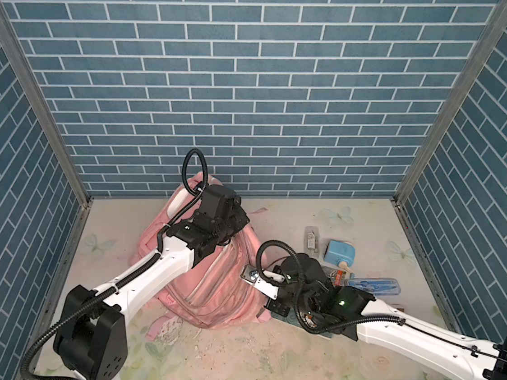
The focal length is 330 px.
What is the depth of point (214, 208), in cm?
64.1
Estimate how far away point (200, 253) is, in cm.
61.9
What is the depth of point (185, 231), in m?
0.625
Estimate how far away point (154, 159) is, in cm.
113.3
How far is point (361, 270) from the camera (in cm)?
104.1
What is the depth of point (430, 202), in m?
1.112
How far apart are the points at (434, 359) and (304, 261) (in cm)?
24.0
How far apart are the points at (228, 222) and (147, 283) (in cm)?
26.8
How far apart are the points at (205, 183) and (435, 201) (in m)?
0.830
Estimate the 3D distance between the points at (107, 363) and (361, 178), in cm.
105.9
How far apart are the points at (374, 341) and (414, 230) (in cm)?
81.0
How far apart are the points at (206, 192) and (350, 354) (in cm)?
58.8
